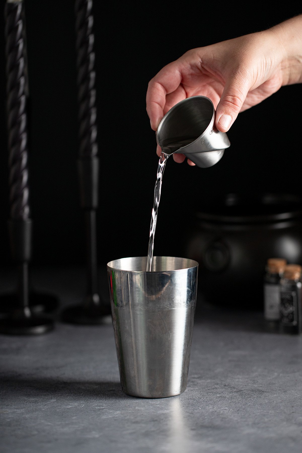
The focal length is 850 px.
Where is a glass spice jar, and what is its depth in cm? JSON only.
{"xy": [272, 291], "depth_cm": 99.7}
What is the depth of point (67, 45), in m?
1.28
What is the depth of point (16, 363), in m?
0.89
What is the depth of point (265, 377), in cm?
83.9
